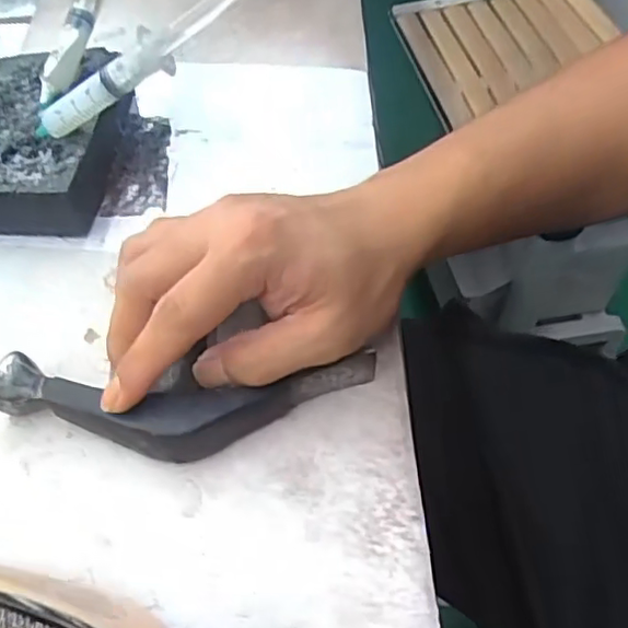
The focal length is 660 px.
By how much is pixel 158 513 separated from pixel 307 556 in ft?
0.216

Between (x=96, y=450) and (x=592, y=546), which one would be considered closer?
(x=96, y=450)

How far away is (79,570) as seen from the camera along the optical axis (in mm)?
257

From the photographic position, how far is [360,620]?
252 mm

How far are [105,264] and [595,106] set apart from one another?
0.255m

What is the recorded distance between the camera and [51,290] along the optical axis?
1.130 feet

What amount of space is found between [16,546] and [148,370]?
9.5cm

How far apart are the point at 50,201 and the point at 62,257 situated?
0.104 ft

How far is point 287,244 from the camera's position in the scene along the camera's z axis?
0.875 feet

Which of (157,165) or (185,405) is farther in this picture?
(157,165)

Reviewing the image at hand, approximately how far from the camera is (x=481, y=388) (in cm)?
49.2

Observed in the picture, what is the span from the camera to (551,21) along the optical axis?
1028 millimetres

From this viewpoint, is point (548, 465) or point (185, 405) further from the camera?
point (548, 465)

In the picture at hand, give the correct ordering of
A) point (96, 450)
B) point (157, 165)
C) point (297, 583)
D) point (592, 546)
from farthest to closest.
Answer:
point (592, 546) > point (157, 165) > point (96, 450) > point (297, 583)

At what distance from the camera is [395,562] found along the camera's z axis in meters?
0.267

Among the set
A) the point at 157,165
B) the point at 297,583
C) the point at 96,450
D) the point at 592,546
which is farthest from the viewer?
the point at 592,546

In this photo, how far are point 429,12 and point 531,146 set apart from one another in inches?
30.37

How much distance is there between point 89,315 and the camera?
33.4 cm

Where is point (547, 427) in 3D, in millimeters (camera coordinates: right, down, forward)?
(160, 79, 478)

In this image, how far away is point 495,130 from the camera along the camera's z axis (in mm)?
339

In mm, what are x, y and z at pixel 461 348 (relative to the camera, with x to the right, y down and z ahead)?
(105, 26, 495)

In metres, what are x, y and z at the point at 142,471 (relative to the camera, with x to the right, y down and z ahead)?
(-0.076, 0.070, 0.284)

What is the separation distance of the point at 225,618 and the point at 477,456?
0.281 meters
